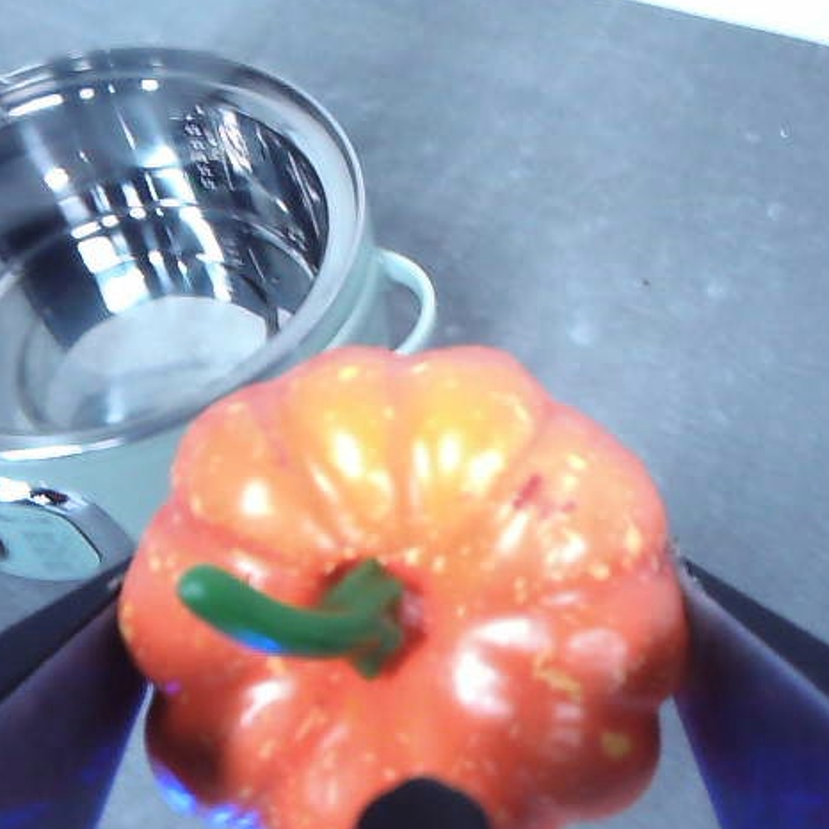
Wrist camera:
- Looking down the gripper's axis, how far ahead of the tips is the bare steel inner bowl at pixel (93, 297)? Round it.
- 34 centimetres
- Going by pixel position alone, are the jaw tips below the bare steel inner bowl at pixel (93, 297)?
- yes
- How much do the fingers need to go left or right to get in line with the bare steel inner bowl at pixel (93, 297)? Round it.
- 18 centimetres left
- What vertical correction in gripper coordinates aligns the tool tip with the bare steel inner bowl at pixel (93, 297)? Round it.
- 3 centimetres down
